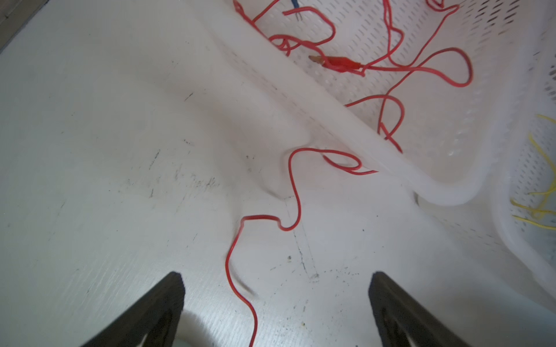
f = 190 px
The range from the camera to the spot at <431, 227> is 24.8 centimetres.
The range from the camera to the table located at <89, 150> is 17.3 centimetres.
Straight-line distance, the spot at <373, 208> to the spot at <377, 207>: 0.5 centimetres.
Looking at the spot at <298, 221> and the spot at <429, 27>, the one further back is the spot at <429, 27>.
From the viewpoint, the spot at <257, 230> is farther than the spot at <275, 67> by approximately 8.9 centimetres.
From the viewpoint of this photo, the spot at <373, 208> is 23.2 centimetres away.
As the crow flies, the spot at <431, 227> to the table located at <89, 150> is 38.3 centimetres.
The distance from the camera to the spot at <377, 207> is 23.3 centimetres.
